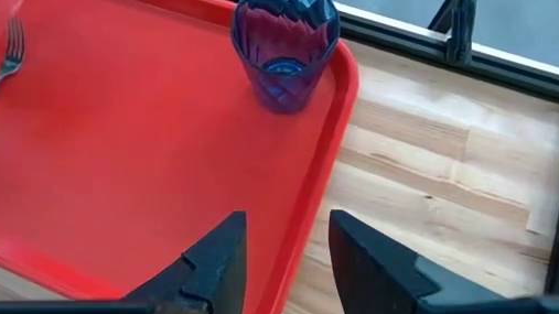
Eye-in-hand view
Between the cup @ 285,42 and the spot at pixel 342,233, the nearer to the camera turns out to be the spot at pixel 342,233.
Between the spot at pixel 301,312 and the spot at pixel 98,122, the nearer to the camera turns out to be the spot at pixel 301,312.
The camera depth at the spot at pixel 55,131 is 39.4 cm.
The distance between the lens and the spot at pixel 544,149 is 38.5 cm.
